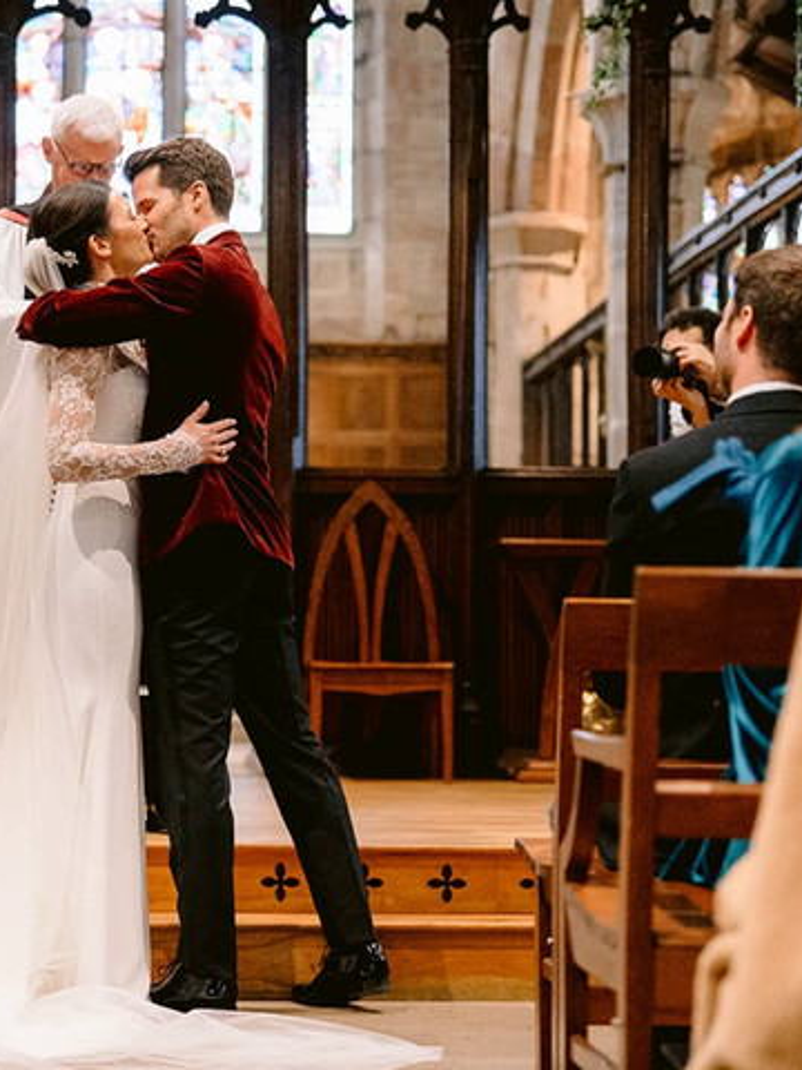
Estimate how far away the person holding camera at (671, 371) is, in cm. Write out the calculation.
Opposite edges: (676, 309), (676, 436)
True size ≈ 28.7 cm
Size in pixels = 436 − 309 = 127 px
Focal length ≈ 1960 px
Distance from the camera = focal length × true size / size in pixels = 1960 × 28.7 / 127 = 442.9 cm
